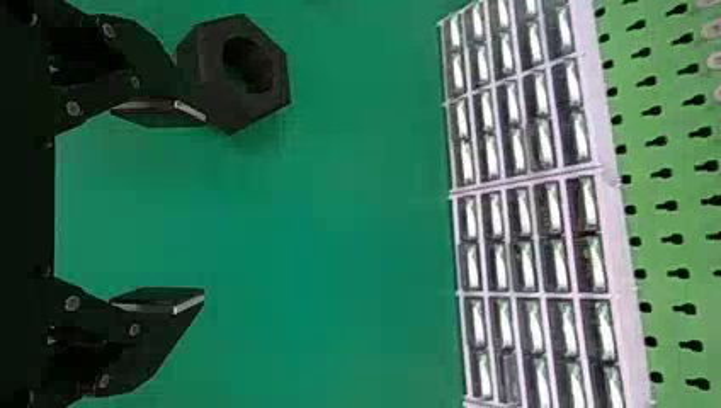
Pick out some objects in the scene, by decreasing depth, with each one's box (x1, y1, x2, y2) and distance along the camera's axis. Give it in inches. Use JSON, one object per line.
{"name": "green perforated panel", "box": [595, 0, 721, 408], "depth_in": 21.9}
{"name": "black hexagonal nut", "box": [177, 15, 291, 134], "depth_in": 14.0}

